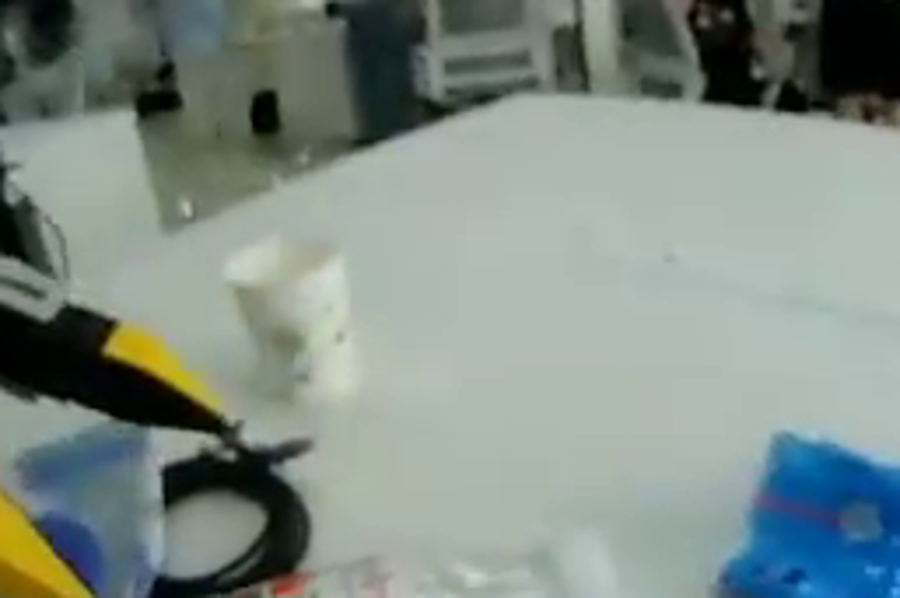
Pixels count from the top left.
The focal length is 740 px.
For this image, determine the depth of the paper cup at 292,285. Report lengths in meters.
Measured from the camera, the paper cup at 292,285 is 0.394 meters away.
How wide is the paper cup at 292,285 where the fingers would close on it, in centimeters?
The paper cup at 292,285 is approximately 5.7 centimeters in width.
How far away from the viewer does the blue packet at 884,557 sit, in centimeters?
The camera sees the blue packet at 884,557 at a depth of 23.4 centimeters.
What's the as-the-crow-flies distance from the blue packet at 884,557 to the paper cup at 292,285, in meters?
The distance of the blue packet at 884,557 from the paper cup at 292,285 is about 0.314 meters.
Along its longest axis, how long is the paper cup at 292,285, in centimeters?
Physically, the paper cup at 292,285 is about 10.4 centimeters in length.
